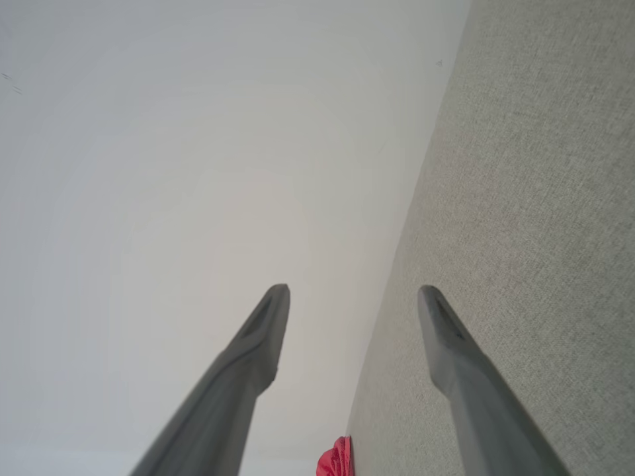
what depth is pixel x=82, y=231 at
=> 67.5cm
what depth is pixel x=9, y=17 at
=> 50.8cm
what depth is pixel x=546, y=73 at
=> 17.9cm
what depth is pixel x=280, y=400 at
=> 90.1cm
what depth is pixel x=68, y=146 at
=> 59.9cm
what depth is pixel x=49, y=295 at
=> 74.5cm
